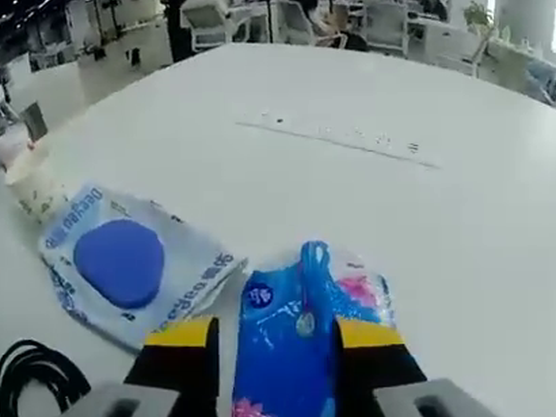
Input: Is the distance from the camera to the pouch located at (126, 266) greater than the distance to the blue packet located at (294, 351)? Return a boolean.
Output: True
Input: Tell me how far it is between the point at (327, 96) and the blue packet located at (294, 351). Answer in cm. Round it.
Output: Looks like 44cm.
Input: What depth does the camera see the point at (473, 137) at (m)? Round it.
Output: Somewhere near 0.38m.
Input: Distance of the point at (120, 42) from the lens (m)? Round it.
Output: The point at (120, 42) sits about 4.18m away.
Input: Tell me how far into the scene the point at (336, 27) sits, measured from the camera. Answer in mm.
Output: Approximately 2079mm.
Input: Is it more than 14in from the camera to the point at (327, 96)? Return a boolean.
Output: True
